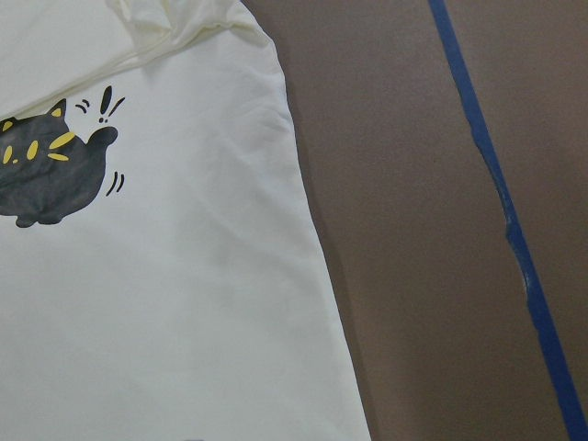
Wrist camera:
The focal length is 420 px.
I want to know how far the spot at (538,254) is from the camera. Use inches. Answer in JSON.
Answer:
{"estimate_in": 9.8}
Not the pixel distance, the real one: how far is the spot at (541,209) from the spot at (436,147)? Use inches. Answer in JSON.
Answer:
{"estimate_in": 2.9}
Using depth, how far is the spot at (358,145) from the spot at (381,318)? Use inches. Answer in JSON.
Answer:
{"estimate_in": 4.7}
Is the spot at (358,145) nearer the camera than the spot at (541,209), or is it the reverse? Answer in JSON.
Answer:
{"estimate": "spot at (541,209)"}
